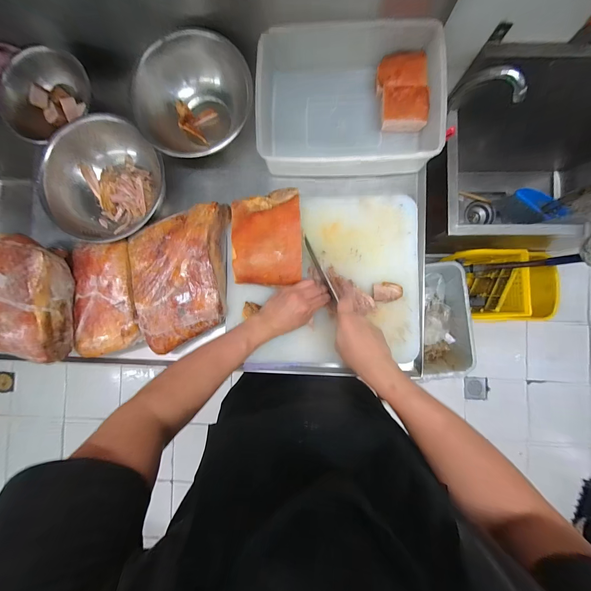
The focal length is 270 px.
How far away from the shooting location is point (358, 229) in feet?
1.831

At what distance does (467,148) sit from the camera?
1.081 metres

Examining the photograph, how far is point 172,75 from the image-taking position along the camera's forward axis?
52.8cm

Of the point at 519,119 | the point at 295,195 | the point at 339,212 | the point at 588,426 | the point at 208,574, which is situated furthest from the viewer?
the point at 588,426

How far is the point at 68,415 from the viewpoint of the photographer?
1495 mm

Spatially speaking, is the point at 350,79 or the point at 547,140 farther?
the point at 547,140

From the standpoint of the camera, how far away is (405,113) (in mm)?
528

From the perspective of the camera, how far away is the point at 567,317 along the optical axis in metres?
1.364

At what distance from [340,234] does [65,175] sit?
57.4 centimetres

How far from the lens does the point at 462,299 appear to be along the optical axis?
928mm

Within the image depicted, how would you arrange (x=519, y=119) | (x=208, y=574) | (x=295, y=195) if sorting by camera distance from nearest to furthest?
(x=208, y=574)
(x=295, y=195)
(x=519, y=119)

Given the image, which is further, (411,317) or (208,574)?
(411,317)

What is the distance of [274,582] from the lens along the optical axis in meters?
0.174

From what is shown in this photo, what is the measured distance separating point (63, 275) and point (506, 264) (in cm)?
130.1

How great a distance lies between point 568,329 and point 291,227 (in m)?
1.648

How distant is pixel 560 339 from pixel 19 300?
2018mm

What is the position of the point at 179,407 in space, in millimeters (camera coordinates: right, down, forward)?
(-153, 148, 356)

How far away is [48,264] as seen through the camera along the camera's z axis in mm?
472

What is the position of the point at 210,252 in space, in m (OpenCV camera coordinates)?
(-0.166, -0.084, 0.525)

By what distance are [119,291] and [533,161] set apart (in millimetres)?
1452

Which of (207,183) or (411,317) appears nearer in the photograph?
(411,317)

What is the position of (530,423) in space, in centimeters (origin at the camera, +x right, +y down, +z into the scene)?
(115.2, 62.7, 132.3)

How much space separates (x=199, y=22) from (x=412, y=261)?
67.2 centimetres
